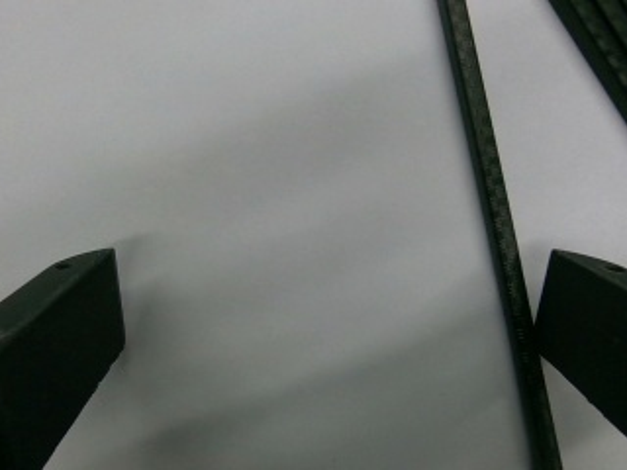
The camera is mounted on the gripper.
[request] Give the 3D distance separating the thin black chopstick at (x=490, y=224) and pixel (x=561, y=38). Answer in a sentence.
[reply] The distance from the thin black chopstick at (x=490, y=224) to pixel (x=561, y=38) is 53 millimetres.
[request] How far back from the lens is the thin black chopstick at (x=490, y=224)? Answer in a sentence.
[reply] Measured from the camera, the thin black chopstick at (x=490, y=224) is 106 millimetres away.
[request] How far into the scene is pixel (x=318, y=257), counting from the camera? Answer in a sentence.
[reply] By my estimate, pixel (x=318, y=257) is 104 millimetres from the camera.
[request] distance from camera to pixel (x=561, y=38)? Answer in a sentence.
[reply] Along the camera's viewing axis, pixel (x=561, y=38) is 113 millimetres out.
[request] How much distance separates the camera from pixel (x=424, y=130)? Answer in a sentence.
[reply] From where the picture was taken, pixel (x=424, y=130) is about 109 millimetres away.
[request] How far off is pixel (x=138, y=423) from whoever took this picture? Answer in a sentence.
[reply] Pixel (x=138, y=423) sits 99 millimetres from the camera.
[request] Guess how far pixel (x=314, y=398) is from the lens. Answer in a sentence.
[reply] From the lens, pixel (x=314, y=398) is about 100 millimetres away.
[request] Pixel (x=539, y=249): more than 200 millimetres from the lens or not?
[reply] No.
